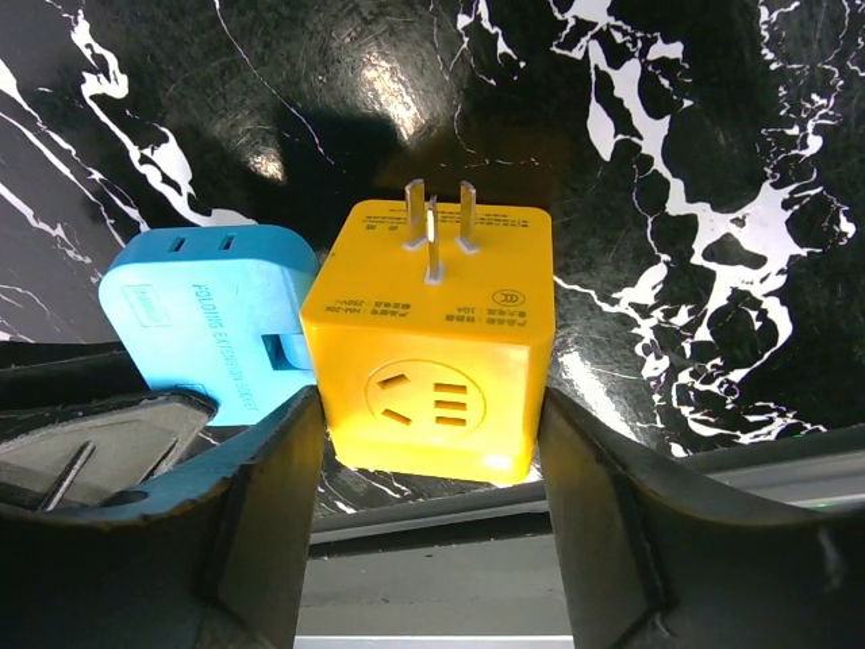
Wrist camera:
Give the position of the yellow cube socket in the camera frame (x right, y down, z forward), in cm.
Answer:
(-0.2, -0.3, 11.8)
